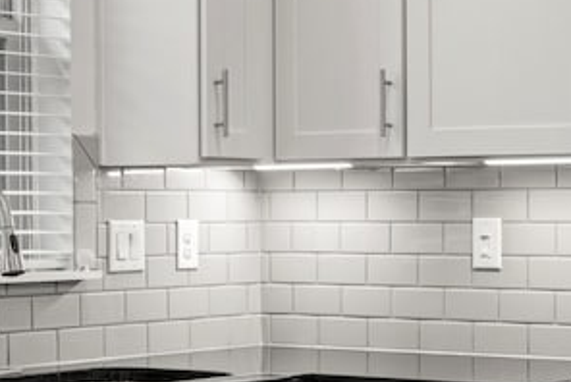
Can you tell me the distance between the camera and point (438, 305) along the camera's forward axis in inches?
170

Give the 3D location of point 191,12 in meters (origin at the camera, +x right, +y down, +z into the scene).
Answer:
(-0.22, -0.42, 3.97)

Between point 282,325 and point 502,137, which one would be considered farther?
point 282,325

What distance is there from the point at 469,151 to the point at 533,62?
26cm

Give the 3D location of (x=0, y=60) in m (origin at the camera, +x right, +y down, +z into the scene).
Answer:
(-0.68, -0.31, 4.05)

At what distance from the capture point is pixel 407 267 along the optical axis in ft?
14.3

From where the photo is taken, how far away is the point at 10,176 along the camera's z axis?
4.05 m

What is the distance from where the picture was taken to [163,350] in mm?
4303

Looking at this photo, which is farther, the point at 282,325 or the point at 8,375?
the point at 282,325

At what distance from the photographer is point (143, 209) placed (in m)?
4.28

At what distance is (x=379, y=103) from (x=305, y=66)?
0.76 feet

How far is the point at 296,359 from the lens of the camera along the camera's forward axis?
414cm

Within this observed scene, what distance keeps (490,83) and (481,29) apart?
0.42 ft

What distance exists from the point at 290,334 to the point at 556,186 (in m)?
0.91

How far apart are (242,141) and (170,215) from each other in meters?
0.39

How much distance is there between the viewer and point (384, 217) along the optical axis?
4406mm

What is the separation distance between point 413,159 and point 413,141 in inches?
1.8

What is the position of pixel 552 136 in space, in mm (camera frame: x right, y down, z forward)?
(604, -125, 3749)

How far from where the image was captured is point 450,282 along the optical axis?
14.1ft

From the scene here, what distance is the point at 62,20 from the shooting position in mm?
4078
